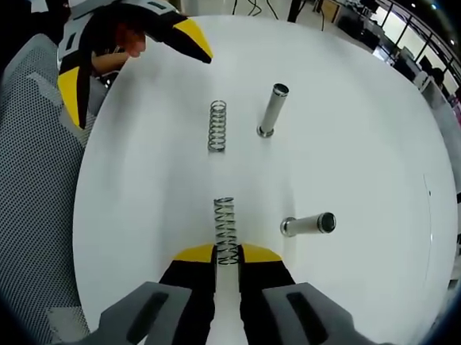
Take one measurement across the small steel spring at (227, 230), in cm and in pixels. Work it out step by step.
Real size ≈ 1.6 cm
Opposite edges: (215, 232), (235, 230)
Size in pixels = √((235 − 215)² + (232 − 230)²) = 20 px
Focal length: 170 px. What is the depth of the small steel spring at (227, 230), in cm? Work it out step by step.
Distance = focal length × real size / size in pixels = 170 × 1.6 / 20 = 13.6 cm
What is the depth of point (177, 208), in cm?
13.4
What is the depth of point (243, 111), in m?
0.17
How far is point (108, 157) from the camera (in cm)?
15.1
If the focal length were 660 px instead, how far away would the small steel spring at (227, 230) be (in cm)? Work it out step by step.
Distance = focal length × real size / size in pixels = 660 × 1.6 / 20 = 52.8 cm
